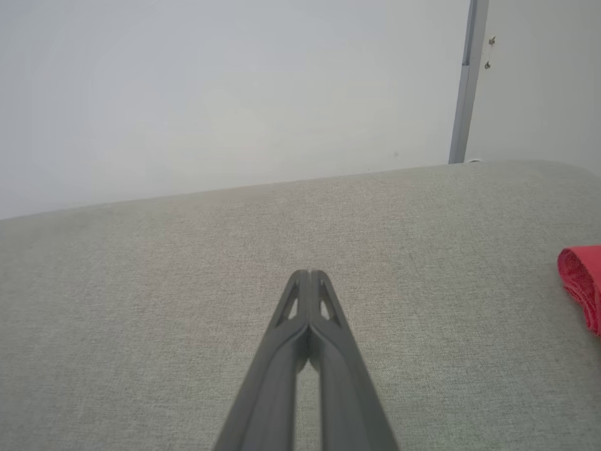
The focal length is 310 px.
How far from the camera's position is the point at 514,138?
2.035ft

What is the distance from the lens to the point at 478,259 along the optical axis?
0.255 meters

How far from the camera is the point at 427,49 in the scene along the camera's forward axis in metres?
0.506

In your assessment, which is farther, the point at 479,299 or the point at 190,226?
the point at 190,226

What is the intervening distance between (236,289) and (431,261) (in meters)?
0.168

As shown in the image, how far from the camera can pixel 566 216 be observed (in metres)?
0.292

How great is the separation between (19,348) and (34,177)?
1.858 ft

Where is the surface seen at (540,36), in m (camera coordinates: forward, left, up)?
(0.517, -0.404, 0.319)

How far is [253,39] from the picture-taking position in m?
0.508

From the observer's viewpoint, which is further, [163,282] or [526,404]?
[163,282]

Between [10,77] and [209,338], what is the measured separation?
647 millimetres

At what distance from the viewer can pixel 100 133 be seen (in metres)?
0.600

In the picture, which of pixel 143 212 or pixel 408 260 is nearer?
pixel 408 260

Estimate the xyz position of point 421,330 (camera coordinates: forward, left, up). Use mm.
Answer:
(206, -83, -72)

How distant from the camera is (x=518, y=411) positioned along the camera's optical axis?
15.8cm

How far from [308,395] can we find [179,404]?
8.4 centimetres

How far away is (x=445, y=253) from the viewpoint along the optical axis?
0.265 metres

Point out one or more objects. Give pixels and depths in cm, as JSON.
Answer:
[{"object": "grey cushion", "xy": [154, 281], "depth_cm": 28.8}]
